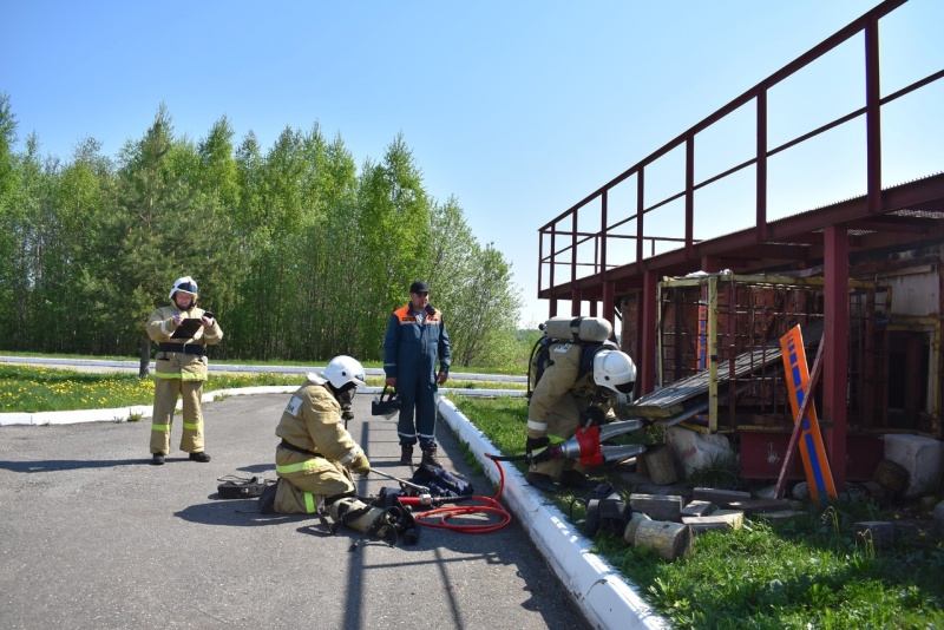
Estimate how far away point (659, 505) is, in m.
4.85
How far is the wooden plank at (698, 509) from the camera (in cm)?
501.2
